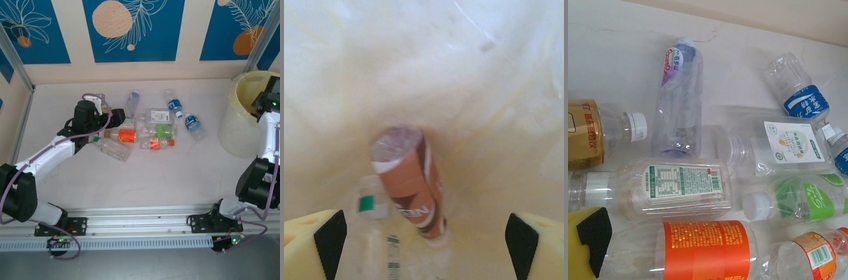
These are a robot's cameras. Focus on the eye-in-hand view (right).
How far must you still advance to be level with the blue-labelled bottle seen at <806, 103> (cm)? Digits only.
30.5

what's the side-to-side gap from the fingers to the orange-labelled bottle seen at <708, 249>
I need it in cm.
2.1 left

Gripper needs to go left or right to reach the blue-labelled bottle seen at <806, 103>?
right

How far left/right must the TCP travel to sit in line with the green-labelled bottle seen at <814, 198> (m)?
0.098 right

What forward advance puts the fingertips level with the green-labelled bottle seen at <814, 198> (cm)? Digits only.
16.7

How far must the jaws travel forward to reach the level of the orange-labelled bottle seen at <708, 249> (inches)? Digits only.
3.1

